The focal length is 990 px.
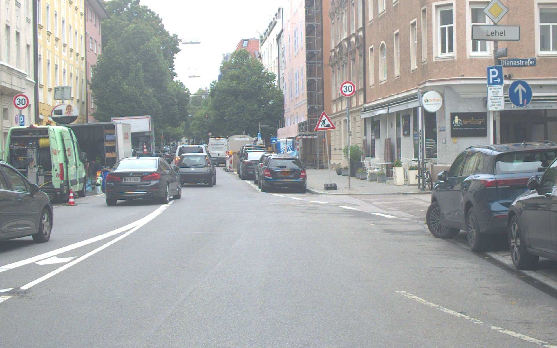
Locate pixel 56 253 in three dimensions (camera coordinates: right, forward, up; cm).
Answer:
(-340, 1536, -128)

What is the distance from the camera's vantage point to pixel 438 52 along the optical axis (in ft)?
123

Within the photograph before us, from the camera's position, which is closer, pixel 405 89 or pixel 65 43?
pixel 405 89

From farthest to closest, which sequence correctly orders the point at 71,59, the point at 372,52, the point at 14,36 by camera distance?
the point at 71,59 → the point at 372,52 → the point at 14,36

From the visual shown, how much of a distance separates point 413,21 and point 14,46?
1972 cm

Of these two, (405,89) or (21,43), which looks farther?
(21,43)

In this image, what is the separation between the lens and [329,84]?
7672cm

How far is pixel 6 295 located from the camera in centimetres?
1082

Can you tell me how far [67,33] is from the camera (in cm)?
7183

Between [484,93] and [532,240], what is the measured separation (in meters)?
25.0

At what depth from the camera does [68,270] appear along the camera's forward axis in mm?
13120

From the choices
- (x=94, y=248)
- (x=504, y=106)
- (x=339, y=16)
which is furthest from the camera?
(x=339, y=16)

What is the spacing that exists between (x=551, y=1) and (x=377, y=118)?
1832 centimetres

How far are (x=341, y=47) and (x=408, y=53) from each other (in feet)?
73.9

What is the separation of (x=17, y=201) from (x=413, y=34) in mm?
30995

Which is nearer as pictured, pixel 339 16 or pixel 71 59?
pixel 339 16

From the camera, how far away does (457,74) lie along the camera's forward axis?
37.0 meters

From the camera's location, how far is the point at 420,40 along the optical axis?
141ft

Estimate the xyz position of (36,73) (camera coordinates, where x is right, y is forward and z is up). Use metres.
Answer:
(-14.55, 60.23, 5.86)

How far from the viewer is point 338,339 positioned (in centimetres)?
828

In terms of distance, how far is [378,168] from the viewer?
51.6m

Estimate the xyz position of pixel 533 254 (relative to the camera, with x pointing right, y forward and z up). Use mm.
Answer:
(3234, 12507, -1054)

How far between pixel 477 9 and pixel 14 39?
24082mm
